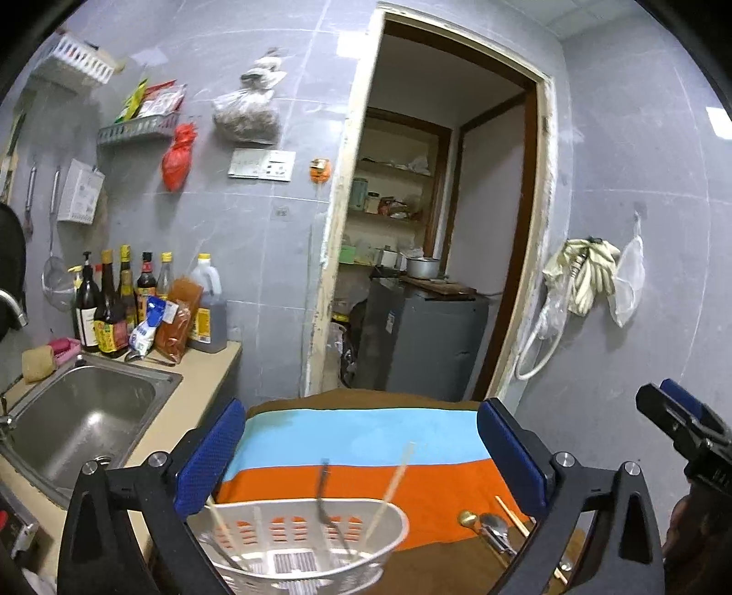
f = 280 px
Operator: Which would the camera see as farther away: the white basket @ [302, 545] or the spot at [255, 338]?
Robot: spot at [255, 338]
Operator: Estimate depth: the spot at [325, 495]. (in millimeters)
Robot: 329
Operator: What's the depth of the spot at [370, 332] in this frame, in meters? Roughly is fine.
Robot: 1.60
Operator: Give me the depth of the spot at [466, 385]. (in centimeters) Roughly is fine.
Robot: 144
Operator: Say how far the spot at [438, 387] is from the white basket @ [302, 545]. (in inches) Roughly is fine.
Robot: 50
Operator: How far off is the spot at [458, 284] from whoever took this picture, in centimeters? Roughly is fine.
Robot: 149
